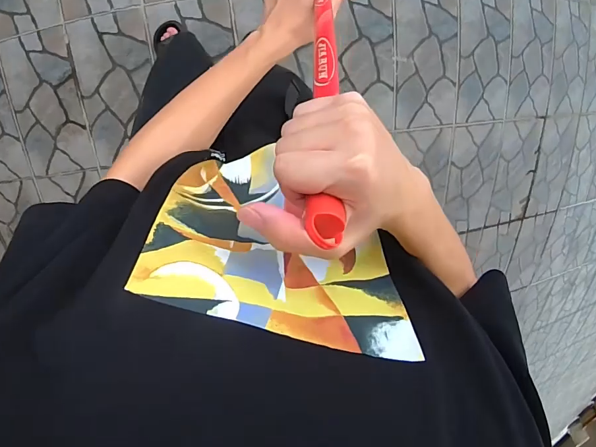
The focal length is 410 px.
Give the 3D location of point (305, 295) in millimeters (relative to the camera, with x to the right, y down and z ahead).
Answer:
(6, 49, 278)

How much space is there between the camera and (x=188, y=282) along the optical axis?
0.758 feet

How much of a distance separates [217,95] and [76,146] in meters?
1.23

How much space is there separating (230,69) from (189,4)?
3.319ft

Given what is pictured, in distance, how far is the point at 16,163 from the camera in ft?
4.35

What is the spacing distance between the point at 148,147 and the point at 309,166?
21.2 cm

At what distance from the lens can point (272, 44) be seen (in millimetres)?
427

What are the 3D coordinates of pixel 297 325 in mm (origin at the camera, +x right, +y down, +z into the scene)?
(1, 62, 243)

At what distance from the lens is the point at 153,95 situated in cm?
64.1

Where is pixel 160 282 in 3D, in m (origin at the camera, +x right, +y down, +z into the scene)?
(-0.078, 0.035, 0.225)

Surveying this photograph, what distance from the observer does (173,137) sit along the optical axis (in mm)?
378

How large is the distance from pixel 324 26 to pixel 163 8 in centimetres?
105.0

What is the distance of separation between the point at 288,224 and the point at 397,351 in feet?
0.38

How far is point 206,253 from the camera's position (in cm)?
25.6

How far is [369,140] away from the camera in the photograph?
21.9 centimetres

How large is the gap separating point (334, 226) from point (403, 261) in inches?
5.54

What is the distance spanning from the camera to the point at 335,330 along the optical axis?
0.25 metres

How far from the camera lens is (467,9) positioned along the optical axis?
4.509 ft
